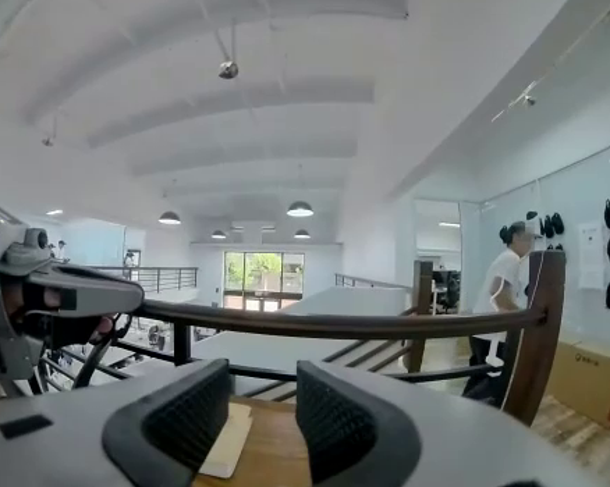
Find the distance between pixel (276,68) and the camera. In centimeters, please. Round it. approx. 236 cm
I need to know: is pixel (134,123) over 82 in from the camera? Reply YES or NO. YES
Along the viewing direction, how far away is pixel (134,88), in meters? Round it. approx. 2.08 m
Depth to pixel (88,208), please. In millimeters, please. approx. 3406 mm
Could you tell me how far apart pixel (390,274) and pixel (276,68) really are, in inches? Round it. approx. 131 in
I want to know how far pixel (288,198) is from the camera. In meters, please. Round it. approx. 5.43 m
